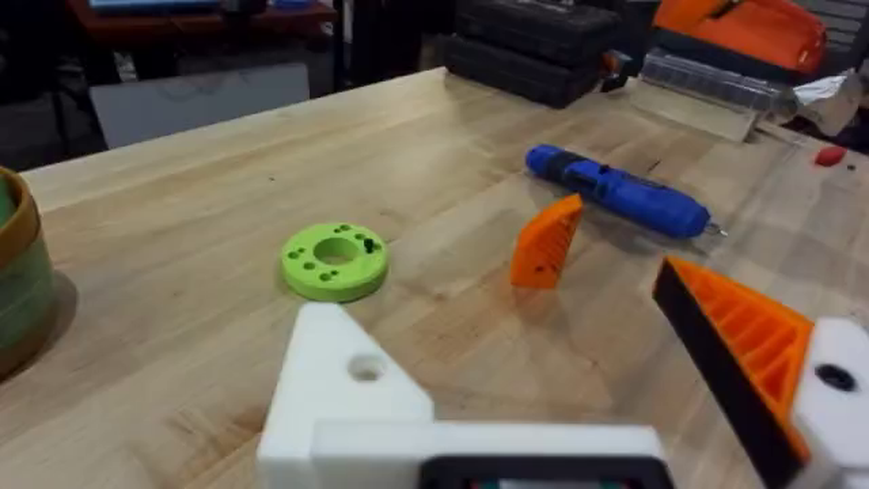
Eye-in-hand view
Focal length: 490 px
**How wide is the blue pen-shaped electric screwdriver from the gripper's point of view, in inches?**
1.7

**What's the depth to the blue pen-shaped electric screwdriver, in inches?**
20.1

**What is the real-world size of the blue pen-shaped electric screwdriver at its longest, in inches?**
9.0

